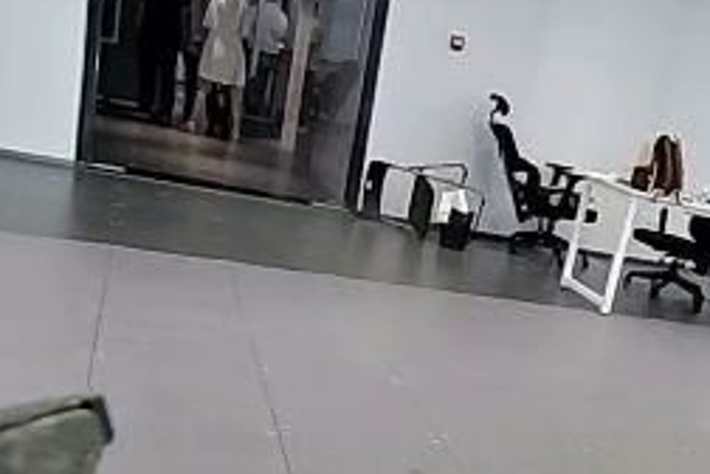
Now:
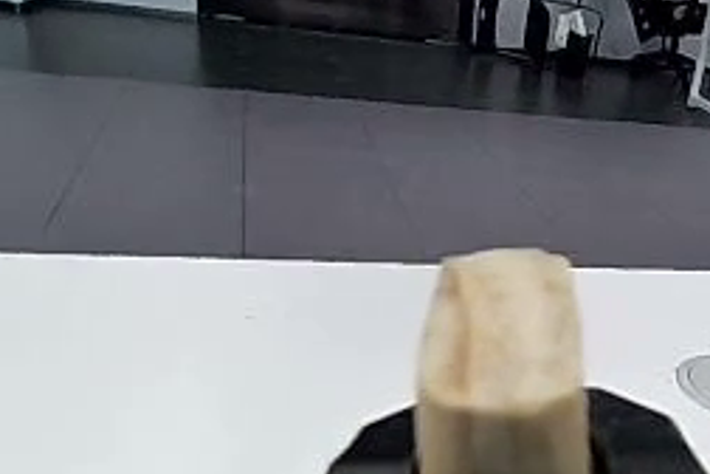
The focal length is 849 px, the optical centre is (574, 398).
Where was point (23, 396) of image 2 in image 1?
out of view
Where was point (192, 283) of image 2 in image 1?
out of view
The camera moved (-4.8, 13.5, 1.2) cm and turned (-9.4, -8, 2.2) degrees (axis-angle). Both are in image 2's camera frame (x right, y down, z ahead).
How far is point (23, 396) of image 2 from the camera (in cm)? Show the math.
In image 1: out of view, so can't triangulate
Estimated depth ≈ 27.7 cm
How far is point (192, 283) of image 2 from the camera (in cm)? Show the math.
In image 1: out of view, so can't triangulate
Estimated depth ≈ 36.8 cm
